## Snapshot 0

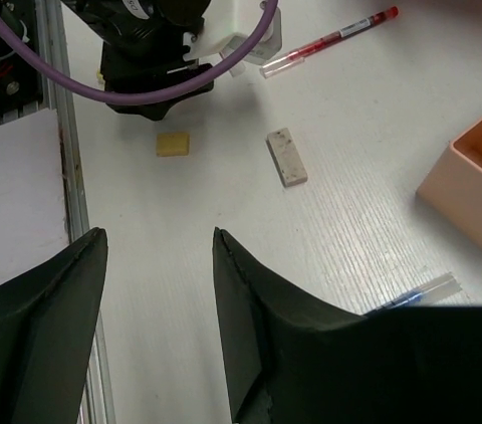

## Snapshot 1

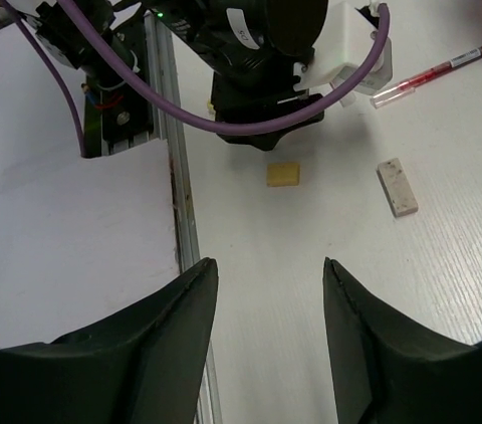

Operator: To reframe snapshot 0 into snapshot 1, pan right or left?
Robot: left
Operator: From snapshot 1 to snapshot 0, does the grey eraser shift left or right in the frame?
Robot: left
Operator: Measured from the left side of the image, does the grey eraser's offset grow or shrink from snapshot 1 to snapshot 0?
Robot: shrink
